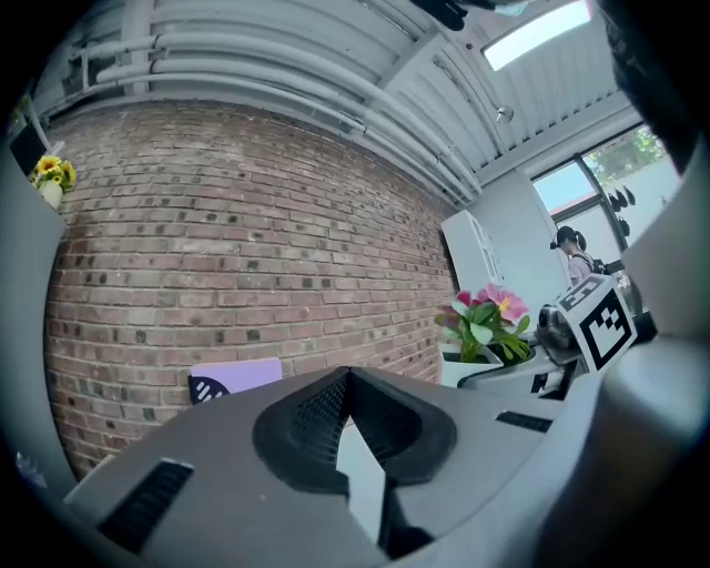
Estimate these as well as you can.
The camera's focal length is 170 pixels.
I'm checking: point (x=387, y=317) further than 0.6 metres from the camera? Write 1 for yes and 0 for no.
1
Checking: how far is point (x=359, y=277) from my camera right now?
around 0.782 metres
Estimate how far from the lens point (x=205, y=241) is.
around 0.446 metres
